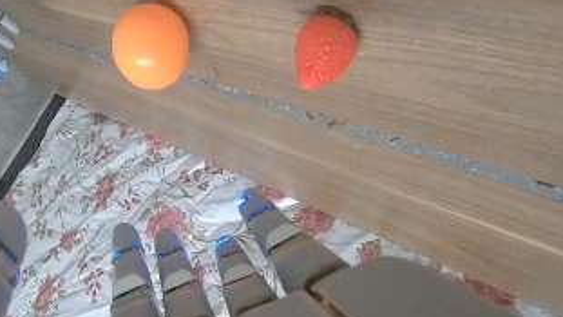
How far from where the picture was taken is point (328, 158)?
19.91 inches

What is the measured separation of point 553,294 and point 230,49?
425 mm

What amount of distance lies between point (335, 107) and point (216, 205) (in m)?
0.382

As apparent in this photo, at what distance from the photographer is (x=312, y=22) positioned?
1.002ft

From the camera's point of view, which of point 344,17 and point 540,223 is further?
point 540,223

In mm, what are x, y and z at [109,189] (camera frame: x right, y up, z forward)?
(-370, -57, 816)

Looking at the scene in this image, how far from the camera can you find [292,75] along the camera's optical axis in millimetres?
401

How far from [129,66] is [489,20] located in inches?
10.85

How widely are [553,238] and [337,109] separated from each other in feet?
0.696

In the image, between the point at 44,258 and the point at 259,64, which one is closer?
the point at 259,64

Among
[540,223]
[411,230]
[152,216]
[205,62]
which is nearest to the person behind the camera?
[540,223]

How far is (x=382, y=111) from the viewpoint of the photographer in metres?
0.381

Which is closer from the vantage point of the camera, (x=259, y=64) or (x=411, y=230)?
(x=259, y=64)

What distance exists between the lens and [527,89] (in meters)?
0.297

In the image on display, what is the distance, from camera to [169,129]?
737 mm

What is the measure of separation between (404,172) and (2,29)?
0.495 m

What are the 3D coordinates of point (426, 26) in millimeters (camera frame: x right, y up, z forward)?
(81, 70, 290)

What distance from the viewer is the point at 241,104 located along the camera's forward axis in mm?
502

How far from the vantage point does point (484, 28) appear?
0.274 m

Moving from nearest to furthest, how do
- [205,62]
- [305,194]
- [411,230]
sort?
[205,62] → [411,230] → [305,194]

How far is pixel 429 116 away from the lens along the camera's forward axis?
14.14 inches

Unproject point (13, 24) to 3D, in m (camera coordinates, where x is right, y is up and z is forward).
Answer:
(-0.338, 0.159, 0.476)

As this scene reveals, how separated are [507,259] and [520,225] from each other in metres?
0.085
